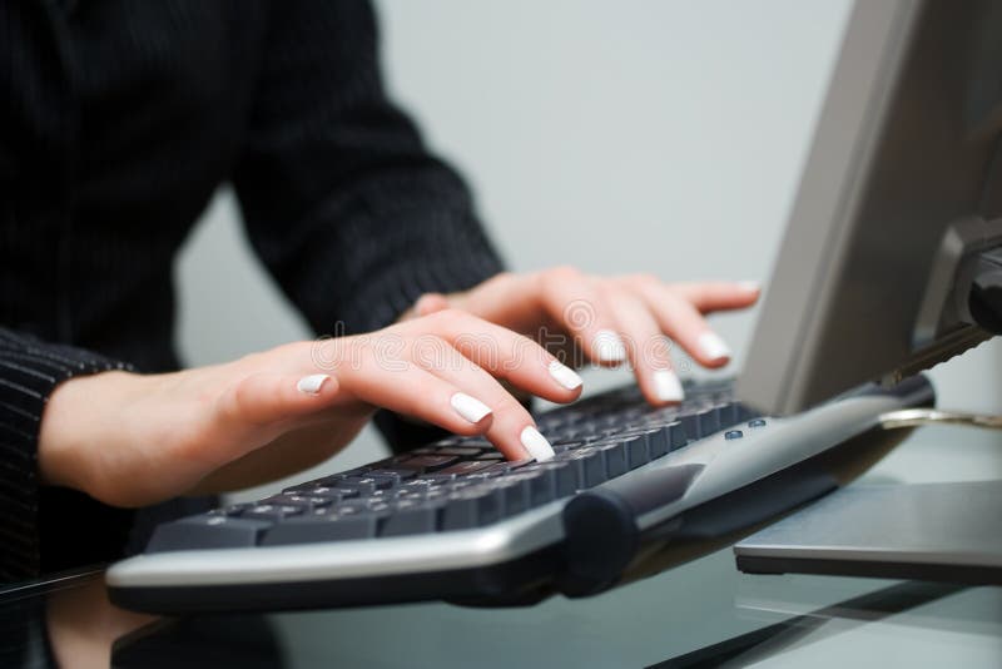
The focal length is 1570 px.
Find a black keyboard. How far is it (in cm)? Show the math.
Location: (490, 509)
Edge pixels: (114, 596), (928, 396)
Apparent span = √((928 − 114)² + (596 − 396)²) = 838 px
Actual span ≈ 31.0 cm
Depth = focal length × actual span / apparent span = 1570 × 31.0 / 838 = 58.1 cm
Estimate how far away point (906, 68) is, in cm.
54.8
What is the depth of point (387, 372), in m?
0.69
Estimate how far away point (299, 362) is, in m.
0.73
